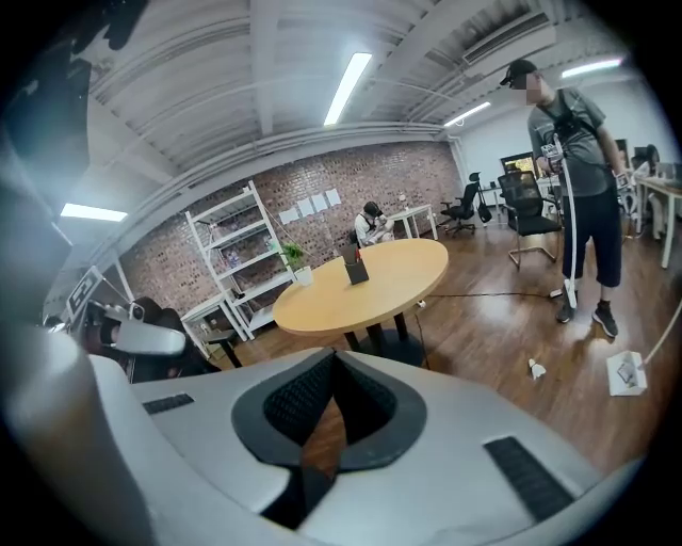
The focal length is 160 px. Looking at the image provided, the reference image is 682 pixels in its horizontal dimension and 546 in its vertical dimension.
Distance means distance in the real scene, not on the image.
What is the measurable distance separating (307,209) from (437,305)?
7.865ft

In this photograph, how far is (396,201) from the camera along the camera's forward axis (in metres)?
3.197

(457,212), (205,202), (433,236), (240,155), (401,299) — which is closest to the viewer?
(401,299)

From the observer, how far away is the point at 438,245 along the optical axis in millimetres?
719

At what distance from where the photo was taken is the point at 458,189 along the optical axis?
3.849 metres

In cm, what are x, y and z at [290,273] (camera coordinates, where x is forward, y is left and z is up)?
(218.8, 67.2, -3.5)

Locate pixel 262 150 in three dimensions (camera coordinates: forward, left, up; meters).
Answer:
(2.009, 1.171, 1.855)

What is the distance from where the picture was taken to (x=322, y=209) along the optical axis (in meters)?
2.730

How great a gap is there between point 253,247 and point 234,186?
1.095 metres

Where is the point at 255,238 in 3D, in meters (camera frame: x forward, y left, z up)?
(2.466, 1.381, 0.541)

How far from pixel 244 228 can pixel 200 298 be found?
1.643m

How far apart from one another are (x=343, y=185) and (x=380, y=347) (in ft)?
9.290

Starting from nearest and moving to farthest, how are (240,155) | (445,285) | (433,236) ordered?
(445,285), (240,155), (433,236)

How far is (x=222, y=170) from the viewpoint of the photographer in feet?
6.342

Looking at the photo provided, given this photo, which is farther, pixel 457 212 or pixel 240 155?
pixel 457 212

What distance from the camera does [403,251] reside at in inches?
34.18

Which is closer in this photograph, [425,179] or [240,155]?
[240,155]

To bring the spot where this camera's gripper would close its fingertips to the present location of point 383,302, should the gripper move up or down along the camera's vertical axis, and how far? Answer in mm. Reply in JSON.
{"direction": "down", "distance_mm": 45}

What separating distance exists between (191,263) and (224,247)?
689 millimetres

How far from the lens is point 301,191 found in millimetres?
2565

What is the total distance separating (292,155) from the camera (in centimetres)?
241.1

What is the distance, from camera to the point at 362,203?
116.13 inches

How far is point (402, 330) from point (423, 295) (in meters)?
0.809

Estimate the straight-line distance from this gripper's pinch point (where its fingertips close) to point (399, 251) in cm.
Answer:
88.3

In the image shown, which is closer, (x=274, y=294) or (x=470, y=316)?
(x=470, y=316)

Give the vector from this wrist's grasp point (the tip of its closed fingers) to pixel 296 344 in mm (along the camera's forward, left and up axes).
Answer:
(1537, 451, -759)

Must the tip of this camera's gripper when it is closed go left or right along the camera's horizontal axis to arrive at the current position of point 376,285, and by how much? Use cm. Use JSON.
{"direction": "right", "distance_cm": 15.6}
